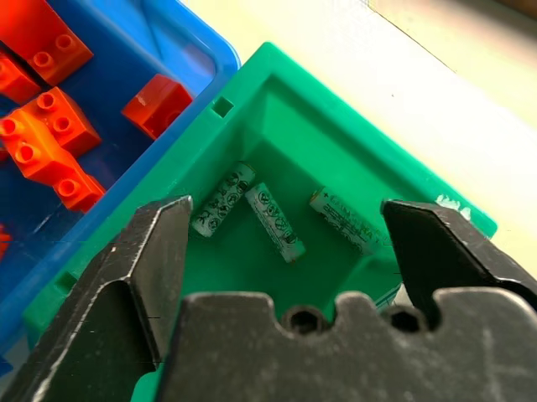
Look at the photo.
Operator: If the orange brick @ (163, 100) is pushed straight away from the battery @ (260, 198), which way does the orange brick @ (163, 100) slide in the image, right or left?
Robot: Left
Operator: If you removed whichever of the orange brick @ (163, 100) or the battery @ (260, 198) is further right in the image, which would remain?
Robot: The orange brick
